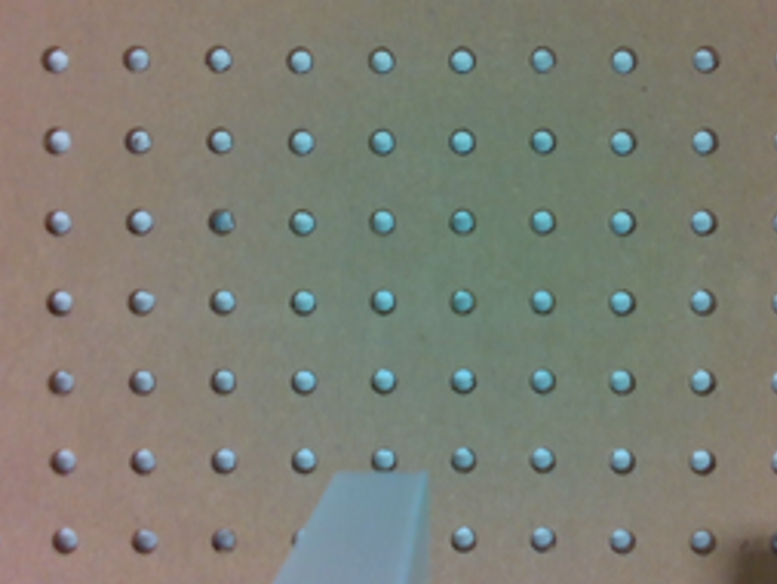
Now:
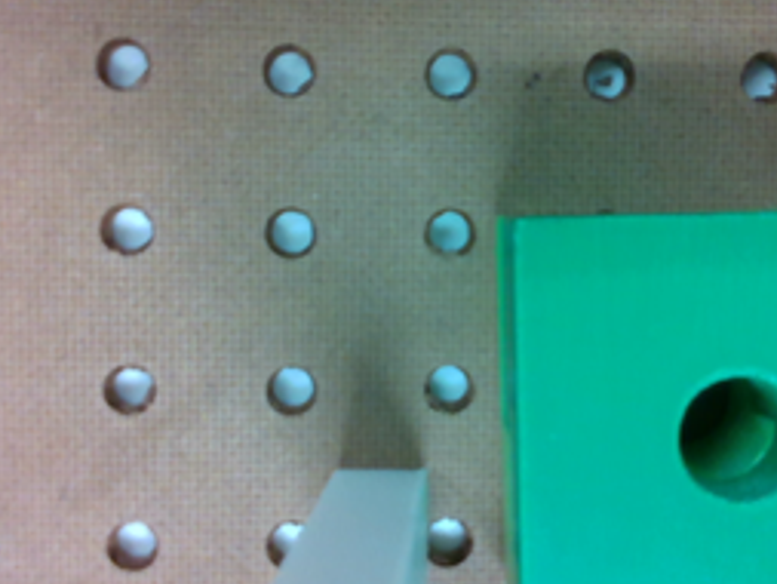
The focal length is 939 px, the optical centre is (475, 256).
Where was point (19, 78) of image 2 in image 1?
[496, 548]
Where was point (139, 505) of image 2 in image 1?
out of view
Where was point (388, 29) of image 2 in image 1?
[672, 521]
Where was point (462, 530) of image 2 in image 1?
out of view
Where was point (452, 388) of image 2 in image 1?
out of view
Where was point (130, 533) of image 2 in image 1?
out of view
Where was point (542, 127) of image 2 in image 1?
[749, 568]
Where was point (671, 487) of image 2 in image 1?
out of view
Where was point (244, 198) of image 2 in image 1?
out of view
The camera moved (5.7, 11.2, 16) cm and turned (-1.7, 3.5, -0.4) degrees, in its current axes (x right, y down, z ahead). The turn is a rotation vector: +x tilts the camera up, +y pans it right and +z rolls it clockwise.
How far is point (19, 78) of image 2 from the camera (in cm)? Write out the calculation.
In image 1: (496, 548)
Lens distortion: small
Corrected for the turn = (496, 548) rotated by (1.7, -3.5, 0.4) degrees = (437, 518)
Shift in y = 518 - 78 = 440 px
Pixels from centre = 518 - 256 = 262 px
Depth = (focal length × move down - pixels from centre × move ahead) / shift = (939 × 11.2 - 262 × 16) / 440 = (10516.8 - 4192) / 440 = 6324.8 / 440 = 14.4 cm
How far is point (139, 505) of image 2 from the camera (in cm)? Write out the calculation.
In image 1: out of view, so can't triangulate
Estimated depth ≈ 15.2 cm
